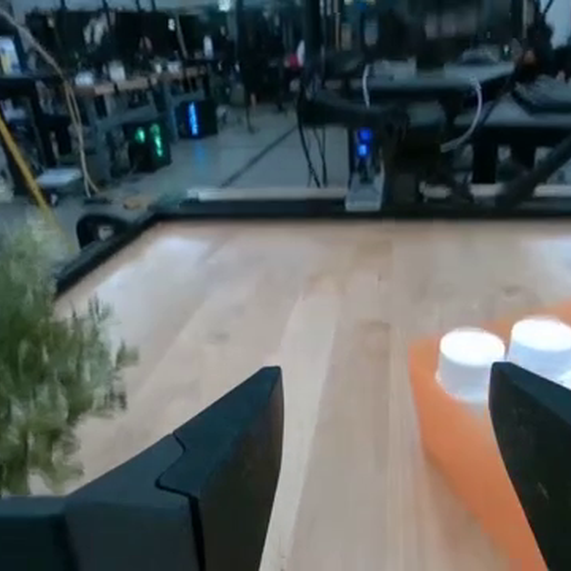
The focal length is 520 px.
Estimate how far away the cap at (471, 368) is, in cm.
29.3
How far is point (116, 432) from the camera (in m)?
0.35
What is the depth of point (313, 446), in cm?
32.7
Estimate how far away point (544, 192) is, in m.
0.75
